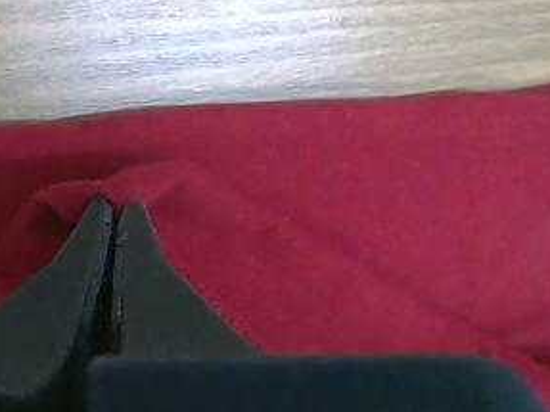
**camera to pixel (296, 50) distance pls
I need it in inches.**
8.5 in.

**camera to pixel (476, 144) distance pls
I need it in inches.**
10.2 in.

**camera to pixel (39, 223) distance pls
I need it in inches.**
7.3 in.

